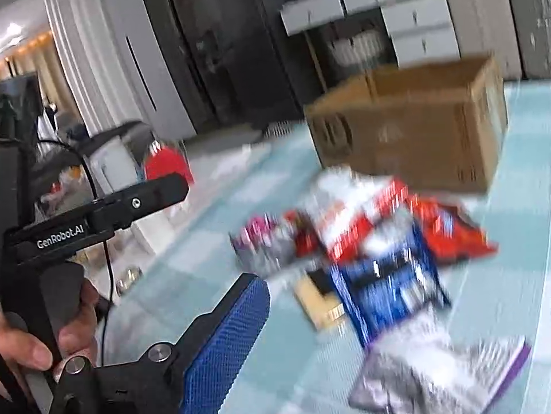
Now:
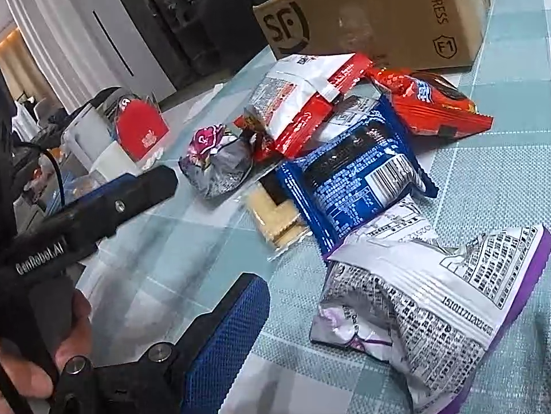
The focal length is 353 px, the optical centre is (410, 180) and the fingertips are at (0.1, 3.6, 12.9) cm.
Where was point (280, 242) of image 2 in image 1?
[325, 325]
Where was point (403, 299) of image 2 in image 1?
[424, 378]
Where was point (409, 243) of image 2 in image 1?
[432, 345]
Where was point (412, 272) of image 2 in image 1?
[433, 363]
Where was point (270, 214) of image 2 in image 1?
[316, 302]
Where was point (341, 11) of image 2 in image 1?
[381, 128]
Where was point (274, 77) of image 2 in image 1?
[326, 190]
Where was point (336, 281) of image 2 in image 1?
[373, 363]
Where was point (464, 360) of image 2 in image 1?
out of view
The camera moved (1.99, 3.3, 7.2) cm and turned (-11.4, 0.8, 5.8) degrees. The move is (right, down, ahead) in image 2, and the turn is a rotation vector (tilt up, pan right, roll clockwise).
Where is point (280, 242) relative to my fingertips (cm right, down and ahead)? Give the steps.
Match in image 1: (325, 325)
Lens distortion: large, but it has little effect on this depth
Corrected for the turn = (325, 325) rotated by (11.4, -0.8, -5.8) degrees = (336, 256)
Parallax in x = 336 − 280 = 56 px
Pixels from centre = 336 − 410 = -74 px
Depth = (focal length × move right − pixels from centre × move ahead) ÷ parallax = (353 × 1.99 − (-74) × 7.2) ÷ 56 = (702.47 − (-532.8)) ÷ 56 = 1235.27 ÷ 56 = 22.1 cm
Right of the camera ≈ -8.6 cm
Down from the camera ≈ 4.1 cm
From the fingertips = (right, down, depth) − fingertips = (-8.6, 4.1, 22.1) − (0.1, 3.6, 12.9) = (-8.7, 0.5, 9.2) cm
Is that point where the fingertips would close? no
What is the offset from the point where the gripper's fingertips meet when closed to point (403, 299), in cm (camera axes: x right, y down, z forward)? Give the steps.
Match in image 1: (424, 378)
Lens distortion: too large to triangulate
Depth by eye ≈ 12.9 cm
Right of the camera ≈ -0.3 cm
Down from the camera ≈ 4.5 cm
From the fingertips = (right, down, depth) − fingertips = (-0.3, 4.5, 12.9) − (0.1, 3.6, 12.9) = (-0.4, 0.9, 0.0) cm
Is that point where the fingertips would close? yes
